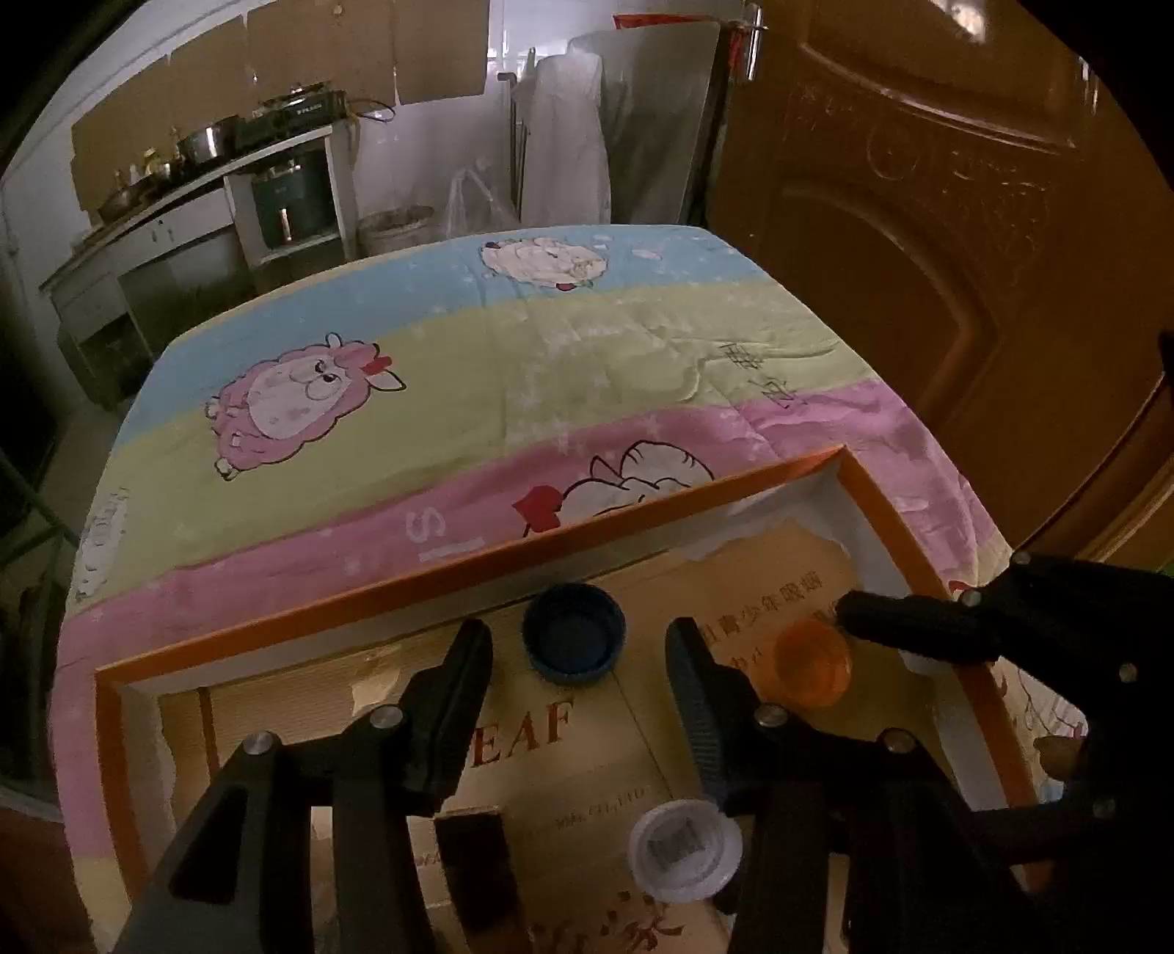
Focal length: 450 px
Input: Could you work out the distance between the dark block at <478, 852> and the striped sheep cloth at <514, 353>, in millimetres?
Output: The distance from the dark block at <478, 852> to the striped sheep cloth at <514, 353> is 217 millimetres.
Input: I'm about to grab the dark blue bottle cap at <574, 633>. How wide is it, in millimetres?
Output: Width-wise, the dark blue bottle cap at <574, 633> comes in at 31 millimetres.
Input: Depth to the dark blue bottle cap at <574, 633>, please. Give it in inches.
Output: In camera coordinates, the dark blue bottle cap at <574, 633> has a depth of 5.4 inches.
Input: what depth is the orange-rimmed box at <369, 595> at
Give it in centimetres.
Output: The camera is separated from the orange-rimmed box at <369, 595> by 11.2 centimetres.
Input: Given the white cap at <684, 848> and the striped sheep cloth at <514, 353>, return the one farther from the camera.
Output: When the white cap at <684, 848> and the striped sheep cloth at <514, 353> are compared by camera distance, the farther is the striped sheep cloth.
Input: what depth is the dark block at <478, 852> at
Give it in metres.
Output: The dark block at <478, 852> appears at a camera distance of 0.082 metres.
